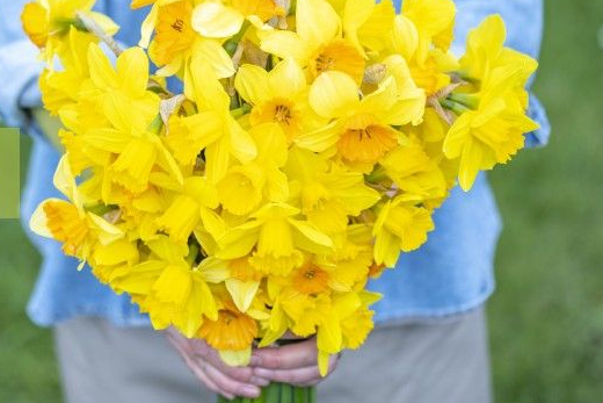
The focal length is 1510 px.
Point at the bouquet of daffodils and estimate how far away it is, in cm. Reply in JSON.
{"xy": [268, 127], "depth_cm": 100.1}
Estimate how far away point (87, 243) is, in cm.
107.2
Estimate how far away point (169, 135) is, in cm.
101.3
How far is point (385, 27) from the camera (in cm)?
102.9
